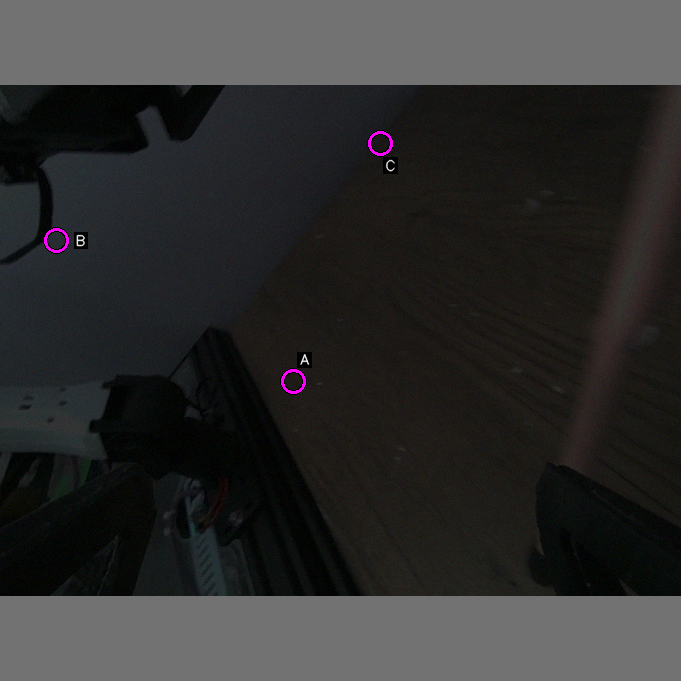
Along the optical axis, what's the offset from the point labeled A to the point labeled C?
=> 0.150 m
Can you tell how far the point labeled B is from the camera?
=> 0.585 m
